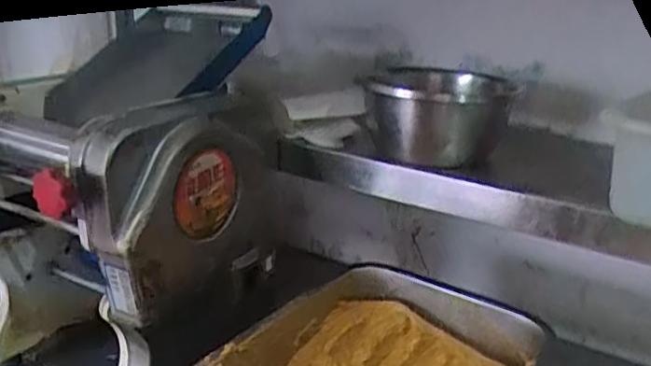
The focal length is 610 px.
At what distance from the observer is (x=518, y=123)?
861mm

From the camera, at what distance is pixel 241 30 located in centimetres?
72.9

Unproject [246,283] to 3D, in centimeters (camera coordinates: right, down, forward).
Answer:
(-9.9, 12.5, 76.9)

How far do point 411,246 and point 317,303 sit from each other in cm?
36.5

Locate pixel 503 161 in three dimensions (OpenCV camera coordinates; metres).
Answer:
(0.256, -0.030, 0.884)

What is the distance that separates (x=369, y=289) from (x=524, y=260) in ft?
1.120

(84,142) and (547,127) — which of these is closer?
(84,142)

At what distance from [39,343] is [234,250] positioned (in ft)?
1.041

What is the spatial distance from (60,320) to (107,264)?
0.310m

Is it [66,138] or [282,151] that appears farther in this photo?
[282,151]

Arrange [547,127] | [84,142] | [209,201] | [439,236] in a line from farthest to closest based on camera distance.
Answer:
[439,236] → [547,127] → [209,201] → [84,142]

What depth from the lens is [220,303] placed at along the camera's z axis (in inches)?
29.19

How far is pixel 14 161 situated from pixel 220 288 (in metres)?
0.266

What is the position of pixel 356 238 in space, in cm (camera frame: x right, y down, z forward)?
(5.7, 10.1, 111.4)

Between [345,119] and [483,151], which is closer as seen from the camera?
[483,151]

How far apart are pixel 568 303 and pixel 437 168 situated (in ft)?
1.337

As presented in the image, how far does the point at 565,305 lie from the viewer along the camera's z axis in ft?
3.163

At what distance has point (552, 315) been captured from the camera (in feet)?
3.227

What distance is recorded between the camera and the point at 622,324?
913mm

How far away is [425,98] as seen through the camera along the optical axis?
0.689 m

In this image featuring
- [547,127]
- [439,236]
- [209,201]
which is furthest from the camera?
[439,236]

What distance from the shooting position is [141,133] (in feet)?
1.869

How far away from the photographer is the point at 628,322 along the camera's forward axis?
0.907m
